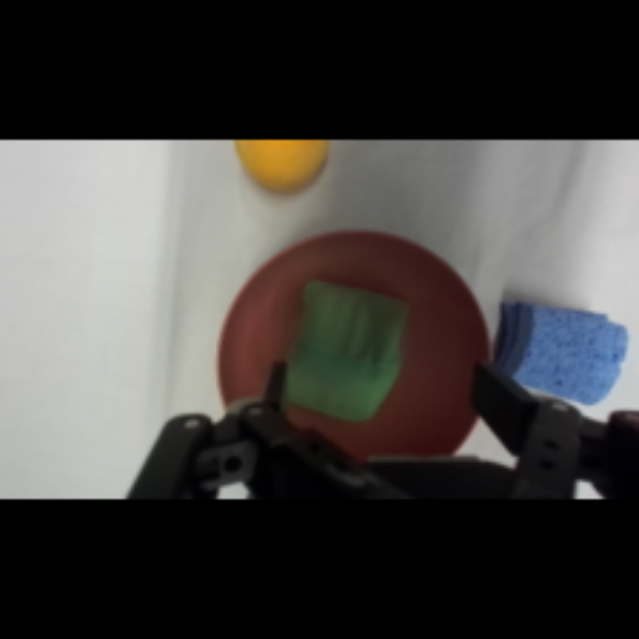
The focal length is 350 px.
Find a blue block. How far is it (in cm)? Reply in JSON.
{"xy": [560, 346], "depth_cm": 23.7}
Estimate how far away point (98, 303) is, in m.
0.279
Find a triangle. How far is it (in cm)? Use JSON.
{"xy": [346, 349], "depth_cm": 24.8}
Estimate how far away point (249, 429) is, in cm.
10.1
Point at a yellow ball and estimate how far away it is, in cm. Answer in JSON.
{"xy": [280, 158], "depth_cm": 21.3}
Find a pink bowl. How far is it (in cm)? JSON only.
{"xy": [435, 292], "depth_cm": 23.5}
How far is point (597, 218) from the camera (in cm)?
27.0
